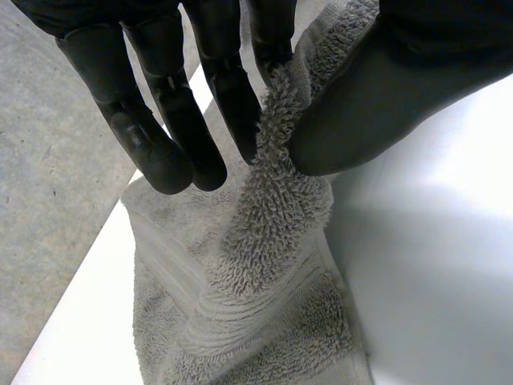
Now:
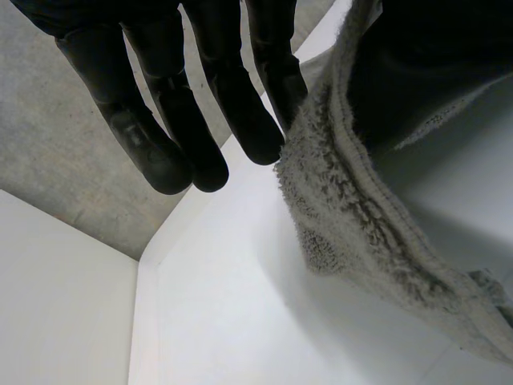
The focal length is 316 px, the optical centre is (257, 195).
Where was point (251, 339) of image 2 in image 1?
out of view
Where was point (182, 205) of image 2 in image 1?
[49, 329]
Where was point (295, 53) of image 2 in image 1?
hidden
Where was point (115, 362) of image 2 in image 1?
out of view
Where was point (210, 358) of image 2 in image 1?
out of view
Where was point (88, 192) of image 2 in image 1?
out of view
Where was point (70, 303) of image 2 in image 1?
out of view
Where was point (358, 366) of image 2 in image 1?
out of view
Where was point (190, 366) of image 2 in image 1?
out of view
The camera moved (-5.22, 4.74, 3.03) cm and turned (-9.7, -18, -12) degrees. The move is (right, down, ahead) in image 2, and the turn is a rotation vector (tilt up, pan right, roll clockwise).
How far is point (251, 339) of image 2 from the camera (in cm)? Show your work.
Same point in image 1: out of view, so can't triangulate
Estimated depth ≈ 24.3 cm
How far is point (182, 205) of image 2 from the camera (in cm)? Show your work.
Same point in image 1: (49, 329)
Lens distortion: small
Corrected for the turn = (49, 329) rotated by (9.7, 18, 12) degrees = (162, 228)
Parallax in y = 228 - 205 = 23 px
Pixels from centre = 228 - 195 = 33 px
Depth = (focal length · move down - pixels from centre · move ahead) / parallax = (316 · 4.74 - 33 · 3.03) / 23 = (1497.84 - 99.99) / 23 = 1397.85 / 23 = 60.8 cm
